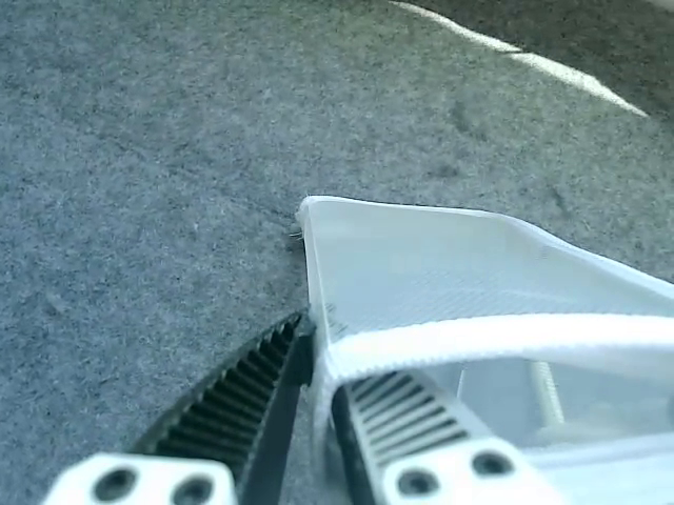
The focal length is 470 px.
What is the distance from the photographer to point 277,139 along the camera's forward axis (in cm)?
33.1

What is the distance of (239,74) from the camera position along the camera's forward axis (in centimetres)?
35.0

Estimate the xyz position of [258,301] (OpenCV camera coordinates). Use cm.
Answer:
(-4.7, 3.1, 29.0)

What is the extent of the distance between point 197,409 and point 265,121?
0.271m

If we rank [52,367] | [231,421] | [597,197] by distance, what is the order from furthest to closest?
[597,197]
[52,367]
[231,421]

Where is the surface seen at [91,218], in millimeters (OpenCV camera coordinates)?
(-157, -21, 306)

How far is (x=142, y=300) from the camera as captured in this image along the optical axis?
0.944 feet

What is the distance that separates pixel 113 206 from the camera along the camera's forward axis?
309mm

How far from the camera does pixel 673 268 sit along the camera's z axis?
0.995 ft

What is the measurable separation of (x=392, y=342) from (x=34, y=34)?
39.3 centimetres

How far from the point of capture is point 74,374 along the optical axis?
0.271 metres

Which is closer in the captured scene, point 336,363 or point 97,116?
point 336,363

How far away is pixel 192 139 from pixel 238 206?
6.2cm

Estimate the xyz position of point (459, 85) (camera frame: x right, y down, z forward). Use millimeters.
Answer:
(91, -122, 353)

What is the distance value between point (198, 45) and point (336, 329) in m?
0.314

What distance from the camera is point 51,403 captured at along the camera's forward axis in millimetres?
265

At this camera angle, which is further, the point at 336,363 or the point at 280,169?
the point at 280,169

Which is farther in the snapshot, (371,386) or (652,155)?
(652,155)

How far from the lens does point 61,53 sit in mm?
351

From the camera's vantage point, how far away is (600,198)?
1.053ft

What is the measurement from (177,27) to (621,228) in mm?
347

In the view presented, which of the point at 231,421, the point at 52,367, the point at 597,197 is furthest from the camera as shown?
the point at 597,197

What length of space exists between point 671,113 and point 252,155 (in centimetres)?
30.7
